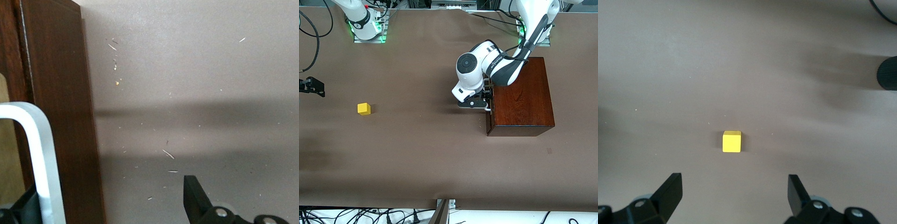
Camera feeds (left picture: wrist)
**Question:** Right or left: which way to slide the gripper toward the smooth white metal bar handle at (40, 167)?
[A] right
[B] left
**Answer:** B

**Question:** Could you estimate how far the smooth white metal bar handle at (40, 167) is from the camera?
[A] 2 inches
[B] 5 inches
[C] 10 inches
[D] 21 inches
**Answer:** B

